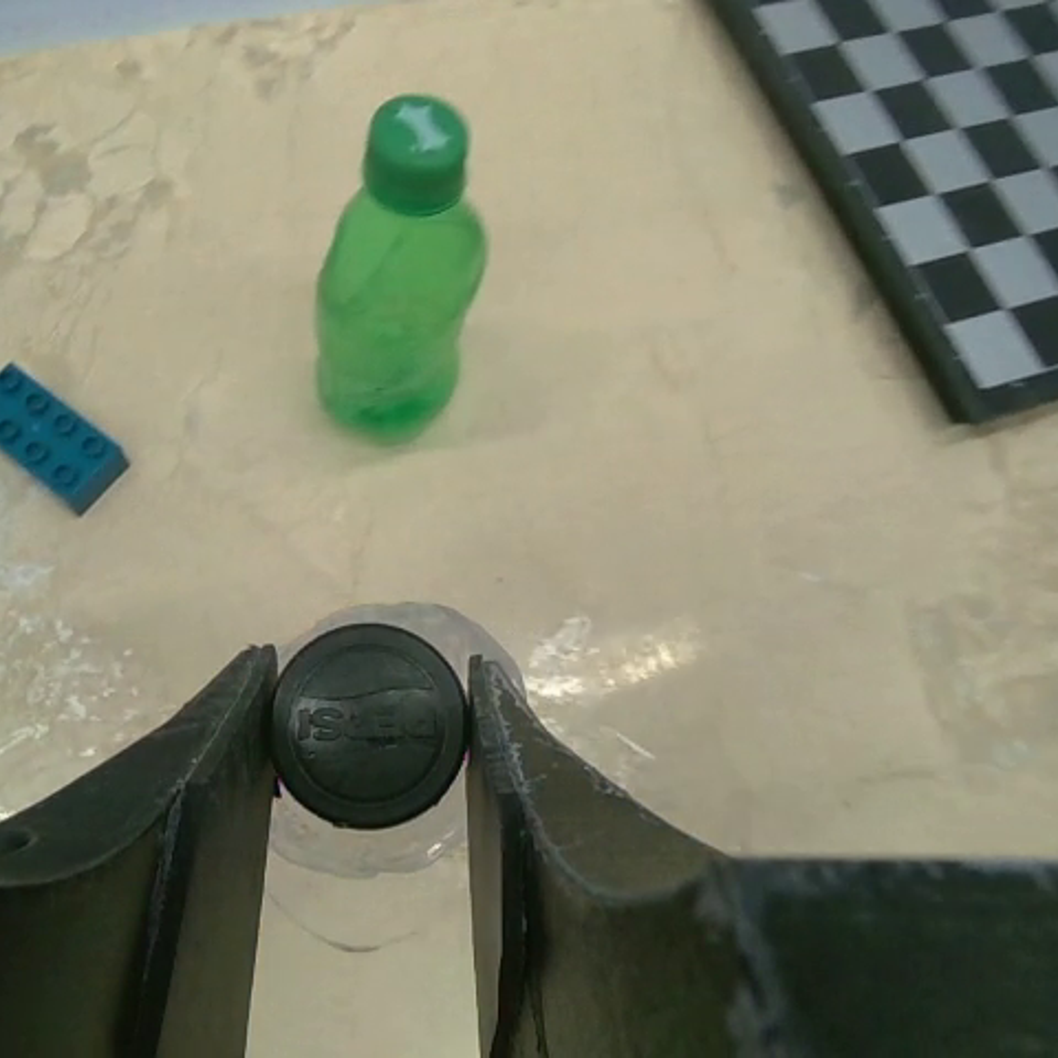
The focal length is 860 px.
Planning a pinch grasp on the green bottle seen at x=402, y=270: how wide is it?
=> 2.1 in.
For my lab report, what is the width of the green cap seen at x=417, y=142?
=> 1.1 in.
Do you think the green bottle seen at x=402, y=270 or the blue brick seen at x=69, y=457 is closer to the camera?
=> The green bottle.
